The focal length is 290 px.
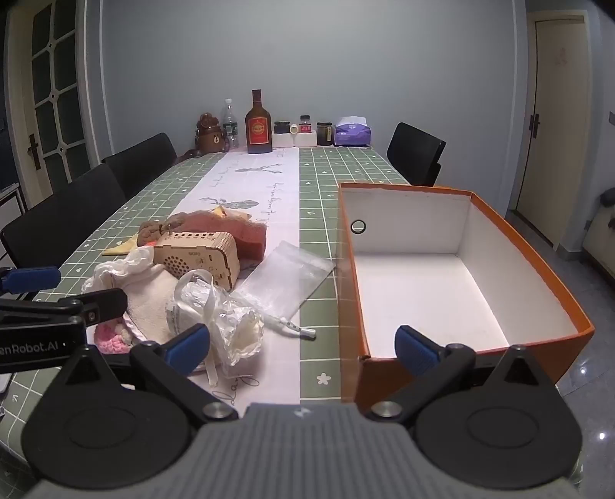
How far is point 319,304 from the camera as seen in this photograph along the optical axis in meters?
0.36

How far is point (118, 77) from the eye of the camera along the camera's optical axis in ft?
3.15

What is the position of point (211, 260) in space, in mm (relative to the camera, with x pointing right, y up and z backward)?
(-116, -2, -351)

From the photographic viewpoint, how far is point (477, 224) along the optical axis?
37.7cm

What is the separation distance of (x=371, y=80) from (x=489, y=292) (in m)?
1.09

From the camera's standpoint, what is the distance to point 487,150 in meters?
1.21

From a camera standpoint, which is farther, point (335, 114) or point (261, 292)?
point (335, 114)

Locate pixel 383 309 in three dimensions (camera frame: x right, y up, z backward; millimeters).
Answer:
(101, -65, -353)

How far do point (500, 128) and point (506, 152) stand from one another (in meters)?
0.15

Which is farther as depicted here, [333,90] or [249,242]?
[333,90]

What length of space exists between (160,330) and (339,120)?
1149mm

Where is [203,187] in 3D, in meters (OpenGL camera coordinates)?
(-0.281, 0.198, -0.754)

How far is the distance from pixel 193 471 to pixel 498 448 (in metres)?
0.06

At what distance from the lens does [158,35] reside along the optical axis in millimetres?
877

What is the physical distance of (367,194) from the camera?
1.327 ft

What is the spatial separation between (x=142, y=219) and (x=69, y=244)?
19.5 centimetres

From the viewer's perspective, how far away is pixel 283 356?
0.29 metres

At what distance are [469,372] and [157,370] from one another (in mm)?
94

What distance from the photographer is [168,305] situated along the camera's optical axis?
27.3 centimetres

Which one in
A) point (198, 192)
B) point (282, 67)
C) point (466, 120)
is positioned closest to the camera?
point (198, 192)

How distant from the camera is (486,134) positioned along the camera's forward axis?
1162mm

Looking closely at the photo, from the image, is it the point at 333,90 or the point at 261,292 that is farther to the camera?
the point at 333,90

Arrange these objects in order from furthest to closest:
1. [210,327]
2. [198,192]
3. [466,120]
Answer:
[466,120] → [198,192] → [210,327]
